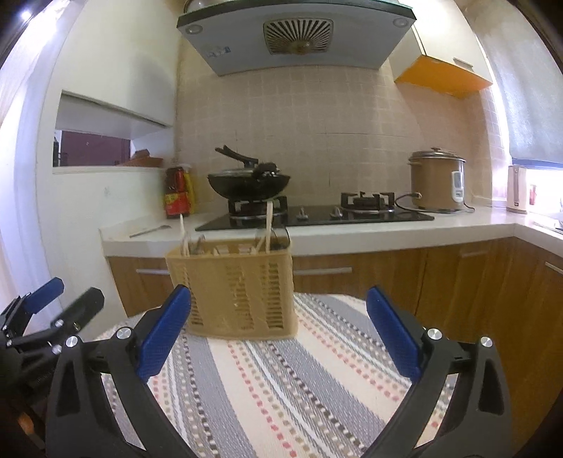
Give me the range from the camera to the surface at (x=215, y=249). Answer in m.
0.342 m

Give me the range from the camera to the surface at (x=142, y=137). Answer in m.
1.006 m

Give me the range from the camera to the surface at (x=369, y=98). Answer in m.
0.914 m

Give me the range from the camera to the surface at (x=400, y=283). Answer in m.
0.512 m

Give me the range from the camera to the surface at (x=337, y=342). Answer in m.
0.275 m

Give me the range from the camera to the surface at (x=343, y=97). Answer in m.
0.928 m

